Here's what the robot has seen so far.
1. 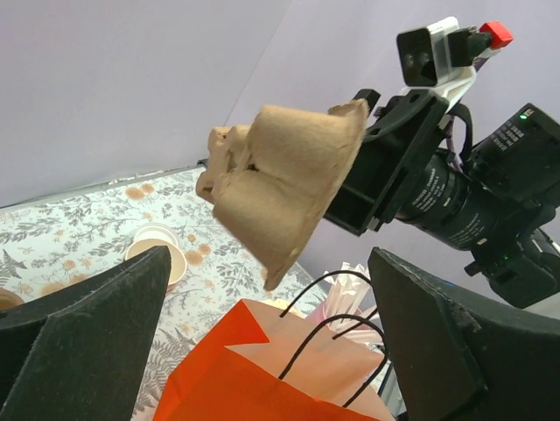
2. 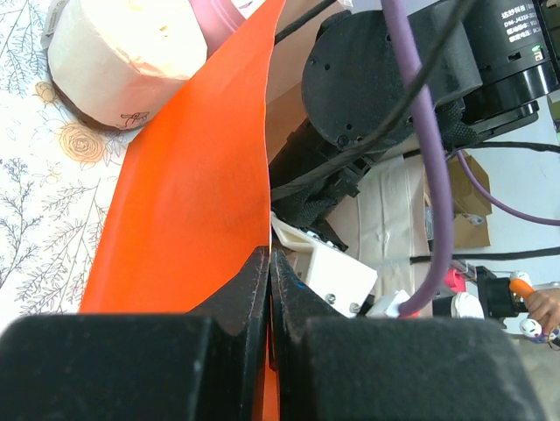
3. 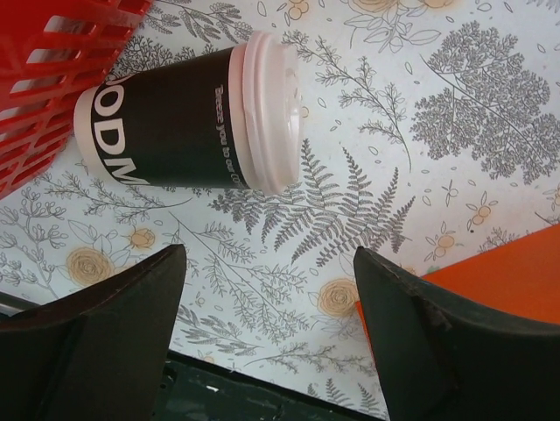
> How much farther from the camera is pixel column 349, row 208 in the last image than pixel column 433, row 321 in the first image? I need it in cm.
17.7 cm.
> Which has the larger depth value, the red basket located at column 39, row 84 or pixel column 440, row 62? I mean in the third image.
Pixel column 440, row 62.
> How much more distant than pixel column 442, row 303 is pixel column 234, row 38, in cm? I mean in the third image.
14.2 cm.
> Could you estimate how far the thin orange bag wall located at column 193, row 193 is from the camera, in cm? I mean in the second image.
20.8 cm.
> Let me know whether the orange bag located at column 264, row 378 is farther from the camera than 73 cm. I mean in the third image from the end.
No.
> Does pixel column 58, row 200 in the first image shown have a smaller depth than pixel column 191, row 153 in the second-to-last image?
No.
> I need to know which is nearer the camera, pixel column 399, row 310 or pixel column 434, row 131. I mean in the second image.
Pixel column 434, row 131.
